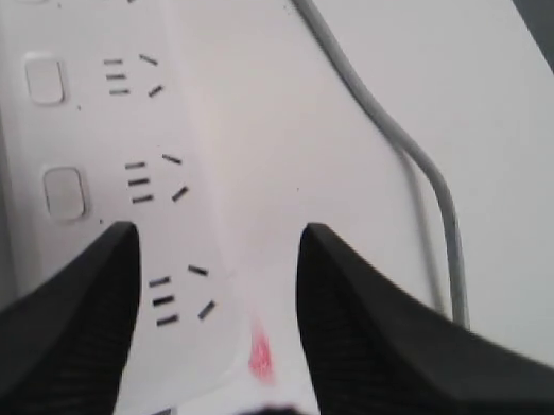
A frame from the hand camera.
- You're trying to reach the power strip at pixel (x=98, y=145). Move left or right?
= left
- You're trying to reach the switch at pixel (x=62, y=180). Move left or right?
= left
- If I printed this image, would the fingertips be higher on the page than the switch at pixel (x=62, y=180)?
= no
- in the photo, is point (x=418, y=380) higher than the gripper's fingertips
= no
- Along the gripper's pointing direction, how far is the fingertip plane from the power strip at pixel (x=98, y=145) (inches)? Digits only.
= 3
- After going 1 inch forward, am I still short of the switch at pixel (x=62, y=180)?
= yes
